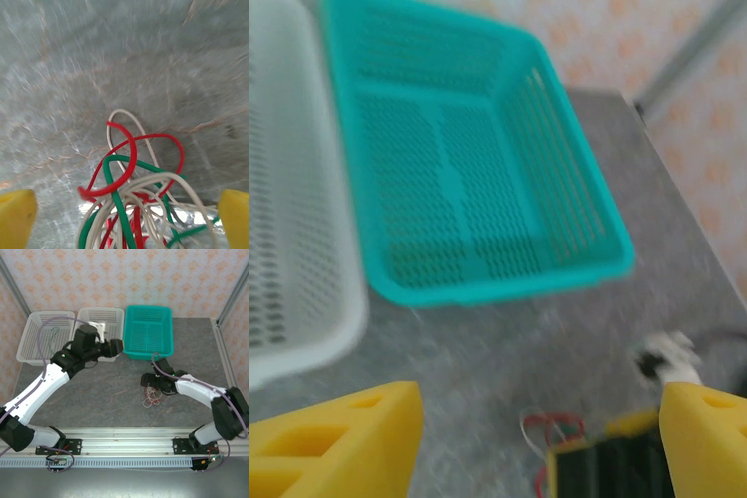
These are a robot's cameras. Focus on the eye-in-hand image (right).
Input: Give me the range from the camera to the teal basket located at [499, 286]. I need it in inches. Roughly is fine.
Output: 13 inches
